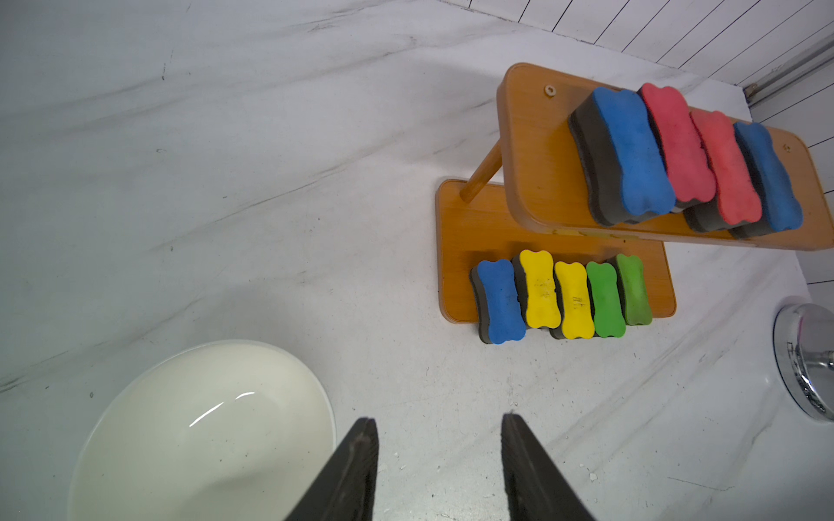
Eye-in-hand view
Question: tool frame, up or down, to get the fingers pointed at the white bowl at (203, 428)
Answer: The gripper should go down.

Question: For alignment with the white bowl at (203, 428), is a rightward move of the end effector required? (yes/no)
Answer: No.

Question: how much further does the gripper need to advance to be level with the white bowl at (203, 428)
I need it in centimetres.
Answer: 7.1 cm along the approach axis.

